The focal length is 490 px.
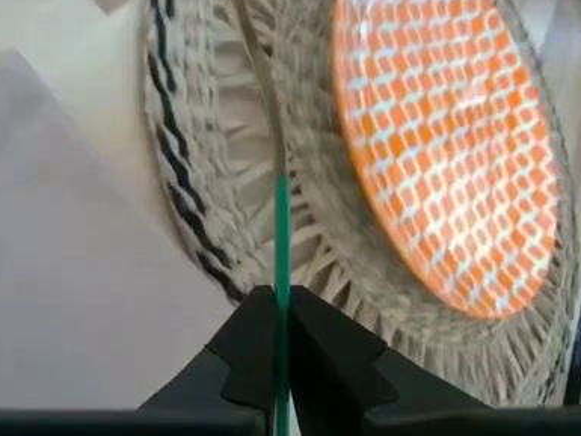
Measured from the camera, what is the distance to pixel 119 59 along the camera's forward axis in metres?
0.17

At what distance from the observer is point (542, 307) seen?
0.35m

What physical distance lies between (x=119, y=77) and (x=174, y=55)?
0.96 inches

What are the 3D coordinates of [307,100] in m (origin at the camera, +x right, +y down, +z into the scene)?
(0.007, -0.055, 0.231)

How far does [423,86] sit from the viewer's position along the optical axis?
284 millimetres

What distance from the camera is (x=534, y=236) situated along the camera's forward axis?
12.66 inches

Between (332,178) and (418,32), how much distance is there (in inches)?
4.75

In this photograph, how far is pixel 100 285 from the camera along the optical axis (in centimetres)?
14.2

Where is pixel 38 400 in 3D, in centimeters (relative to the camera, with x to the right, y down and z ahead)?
(-6.9, 5.0, 12.5)

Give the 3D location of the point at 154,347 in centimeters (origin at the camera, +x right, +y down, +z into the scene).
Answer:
(-4.3, 4.1, 15.0)

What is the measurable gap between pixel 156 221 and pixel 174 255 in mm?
17

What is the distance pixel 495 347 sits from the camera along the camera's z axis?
0.30 meters

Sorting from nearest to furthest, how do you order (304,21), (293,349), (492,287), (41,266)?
(293,349) < (41,266) < (304,21) < (492,287)

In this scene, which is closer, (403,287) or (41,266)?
(41,266)

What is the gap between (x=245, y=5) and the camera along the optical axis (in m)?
0.22

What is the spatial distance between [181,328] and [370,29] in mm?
182

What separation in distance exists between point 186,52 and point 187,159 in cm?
4.3

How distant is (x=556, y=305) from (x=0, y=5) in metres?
0.38

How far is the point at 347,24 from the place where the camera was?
231 millimetres

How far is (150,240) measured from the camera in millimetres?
155

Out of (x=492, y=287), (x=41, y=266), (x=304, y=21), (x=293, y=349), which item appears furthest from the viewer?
(x=492, y=287)

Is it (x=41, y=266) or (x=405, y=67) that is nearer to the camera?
(x=41, y=266)

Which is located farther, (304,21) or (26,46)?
(304,21)
